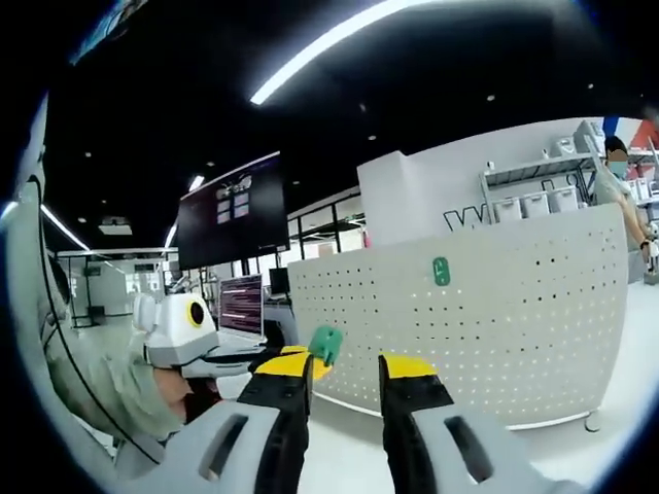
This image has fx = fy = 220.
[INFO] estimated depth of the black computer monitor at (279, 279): 288 cm.
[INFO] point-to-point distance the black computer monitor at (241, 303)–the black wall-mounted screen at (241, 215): 34 cm.
